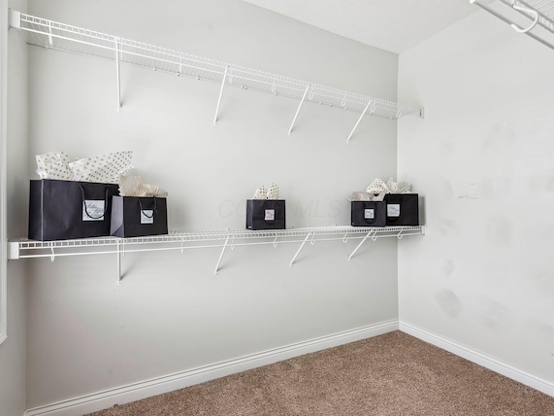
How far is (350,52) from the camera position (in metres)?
2.48

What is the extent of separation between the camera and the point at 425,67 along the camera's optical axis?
2503mm

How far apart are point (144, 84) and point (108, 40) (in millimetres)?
320

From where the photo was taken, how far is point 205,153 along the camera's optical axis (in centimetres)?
194

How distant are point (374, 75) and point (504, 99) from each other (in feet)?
3.24

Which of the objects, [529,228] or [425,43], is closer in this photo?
[529,228]

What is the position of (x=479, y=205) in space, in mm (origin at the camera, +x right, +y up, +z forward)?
(1421, 18, 2129)

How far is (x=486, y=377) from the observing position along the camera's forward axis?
6.47ft

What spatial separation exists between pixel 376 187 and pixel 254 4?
156cm

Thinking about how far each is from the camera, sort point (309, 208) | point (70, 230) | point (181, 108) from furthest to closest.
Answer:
point (309, 208), point (181, 108), point (70, 230)

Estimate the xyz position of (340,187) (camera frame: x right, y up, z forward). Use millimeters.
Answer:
(506, 168, 2443)

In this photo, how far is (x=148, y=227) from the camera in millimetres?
1533

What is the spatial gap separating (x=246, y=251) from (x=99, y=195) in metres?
0.96

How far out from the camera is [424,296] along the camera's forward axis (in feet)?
8.27

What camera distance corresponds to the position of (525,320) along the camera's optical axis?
1.90 metres

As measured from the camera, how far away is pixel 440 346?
7.78 ft

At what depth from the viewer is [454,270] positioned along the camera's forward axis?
2.30m

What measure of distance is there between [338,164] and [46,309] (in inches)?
81.4

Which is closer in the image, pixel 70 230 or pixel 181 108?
pixel 70 230

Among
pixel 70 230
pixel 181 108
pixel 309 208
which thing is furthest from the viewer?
pixel 309 208

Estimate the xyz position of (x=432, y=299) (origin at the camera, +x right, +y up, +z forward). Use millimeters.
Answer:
(1252, -739, 2455)

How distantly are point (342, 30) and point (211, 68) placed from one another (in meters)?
1.14

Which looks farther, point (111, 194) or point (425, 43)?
point (425, 43)
